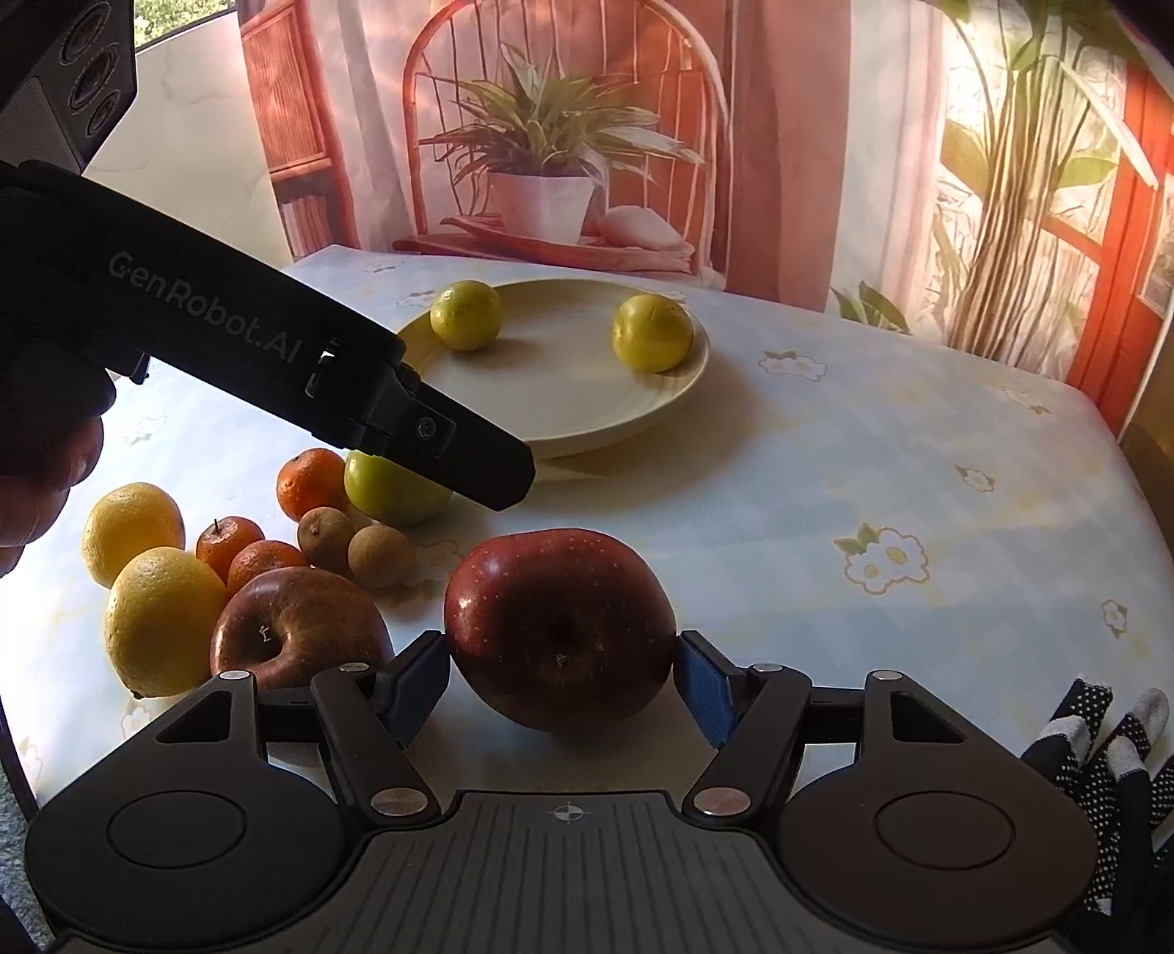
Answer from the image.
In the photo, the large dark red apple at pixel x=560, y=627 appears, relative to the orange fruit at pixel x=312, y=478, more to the right.
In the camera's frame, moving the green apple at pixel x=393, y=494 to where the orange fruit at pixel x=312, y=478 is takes 44 mm left, 8 mm up and 9 mm forward.
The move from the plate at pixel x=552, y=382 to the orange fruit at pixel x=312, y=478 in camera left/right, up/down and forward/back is 109 mm left, 61 mm down and 83 mm back.
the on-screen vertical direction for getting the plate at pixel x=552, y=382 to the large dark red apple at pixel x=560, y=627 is down
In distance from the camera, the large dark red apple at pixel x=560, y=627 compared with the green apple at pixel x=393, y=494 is closer.
